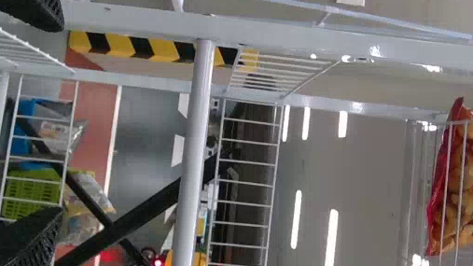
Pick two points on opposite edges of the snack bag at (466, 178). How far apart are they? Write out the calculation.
Physical size ≈ 14.7 cm
Edges: (466, 107), (466, 245)
Size in the image = 245 − 107 = 138 px
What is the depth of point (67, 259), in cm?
62.0
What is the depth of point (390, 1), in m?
1.507
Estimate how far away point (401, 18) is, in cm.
149.8
